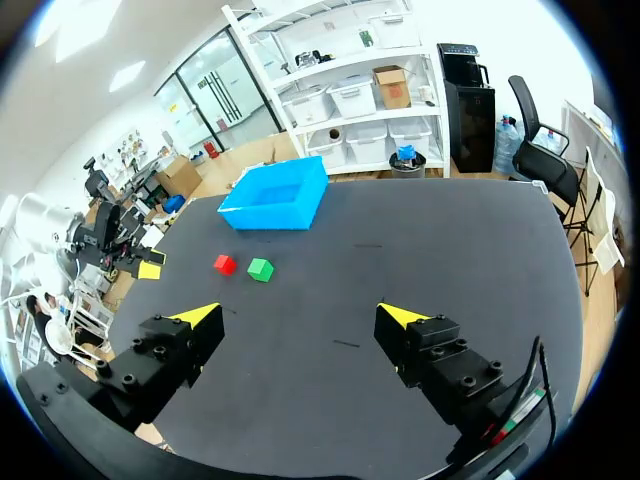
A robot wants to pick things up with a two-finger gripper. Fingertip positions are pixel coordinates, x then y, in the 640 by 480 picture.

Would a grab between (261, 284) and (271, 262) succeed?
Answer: Yes

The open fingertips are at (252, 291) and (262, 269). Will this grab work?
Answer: No

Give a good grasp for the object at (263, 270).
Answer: [[260, 256], [264, 291]]

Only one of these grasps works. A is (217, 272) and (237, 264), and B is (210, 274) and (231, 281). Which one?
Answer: A

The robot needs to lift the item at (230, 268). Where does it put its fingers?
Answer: [[213, 277], [242, 256]]

